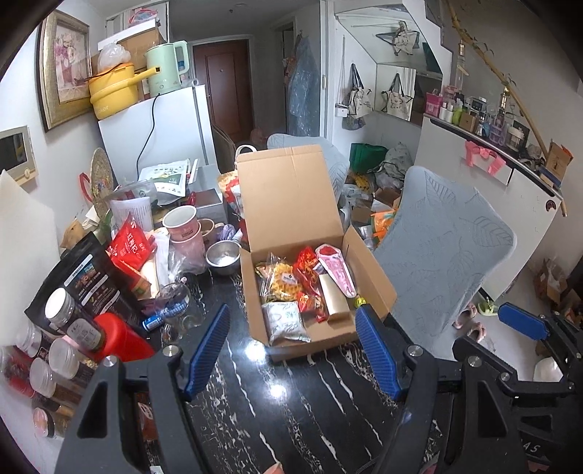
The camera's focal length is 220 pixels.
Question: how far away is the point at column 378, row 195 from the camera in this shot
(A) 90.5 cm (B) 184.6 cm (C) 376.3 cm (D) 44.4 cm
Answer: B

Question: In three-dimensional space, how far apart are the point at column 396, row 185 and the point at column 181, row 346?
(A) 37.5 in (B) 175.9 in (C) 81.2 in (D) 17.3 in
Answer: C

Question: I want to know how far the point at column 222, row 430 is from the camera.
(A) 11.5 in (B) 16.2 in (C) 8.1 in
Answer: A

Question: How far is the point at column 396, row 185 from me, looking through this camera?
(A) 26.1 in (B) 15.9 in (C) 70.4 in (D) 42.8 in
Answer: C

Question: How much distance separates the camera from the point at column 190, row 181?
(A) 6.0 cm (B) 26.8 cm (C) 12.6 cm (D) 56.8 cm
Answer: D

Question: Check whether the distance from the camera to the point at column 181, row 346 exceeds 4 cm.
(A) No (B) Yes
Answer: B

